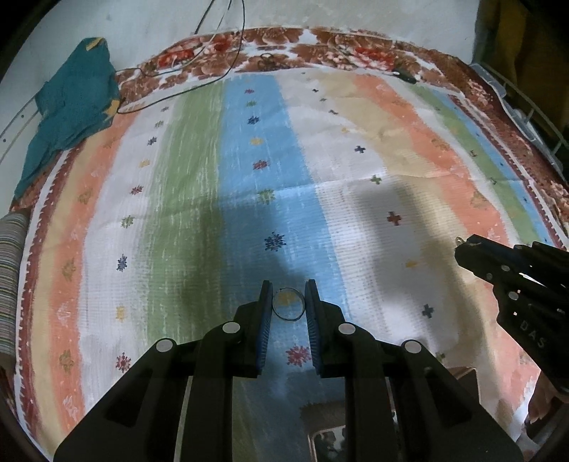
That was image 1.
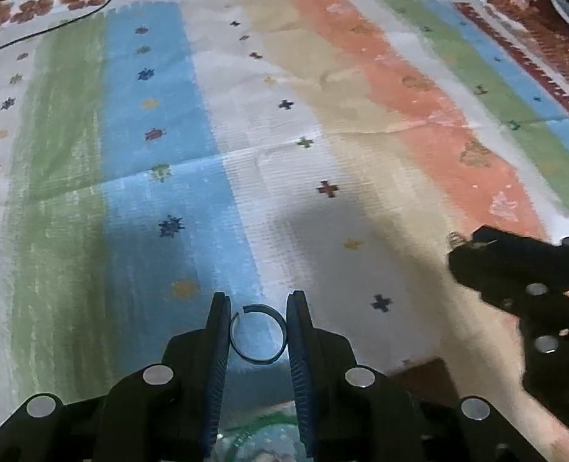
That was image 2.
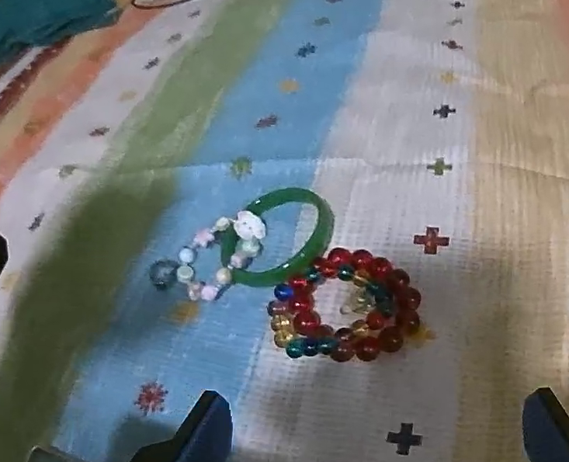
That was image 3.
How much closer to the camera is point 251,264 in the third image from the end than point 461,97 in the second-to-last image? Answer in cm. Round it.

25 centimeters

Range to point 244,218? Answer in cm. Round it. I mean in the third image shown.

approx. 31 centimeters

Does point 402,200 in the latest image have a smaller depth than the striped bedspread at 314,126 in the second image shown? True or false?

true

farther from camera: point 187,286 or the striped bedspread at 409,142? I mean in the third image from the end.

the striped bedspread at 409,142

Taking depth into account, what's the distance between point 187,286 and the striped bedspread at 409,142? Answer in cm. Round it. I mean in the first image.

approx. 39 centimeters

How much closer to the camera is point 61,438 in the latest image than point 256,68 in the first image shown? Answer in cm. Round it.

22 centimeters

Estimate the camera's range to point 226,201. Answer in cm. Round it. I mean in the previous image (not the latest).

approx. 33 centimeters

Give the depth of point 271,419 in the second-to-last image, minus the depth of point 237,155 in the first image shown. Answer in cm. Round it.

-7 centimeters

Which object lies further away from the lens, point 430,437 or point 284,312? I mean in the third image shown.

point 284,312

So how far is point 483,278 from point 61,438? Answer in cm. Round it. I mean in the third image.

approx. 26 centimeters

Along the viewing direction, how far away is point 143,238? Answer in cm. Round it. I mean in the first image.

approx. 22 centimeters

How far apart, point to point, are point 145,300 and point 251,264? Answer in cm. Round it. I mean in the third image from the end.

approx. 12 centimeters

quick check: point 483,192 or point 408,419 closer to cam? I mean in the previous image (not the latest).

point 408,419

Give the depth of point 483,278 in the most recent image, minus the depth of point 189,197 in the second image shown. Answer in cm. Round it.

-9 centimeters

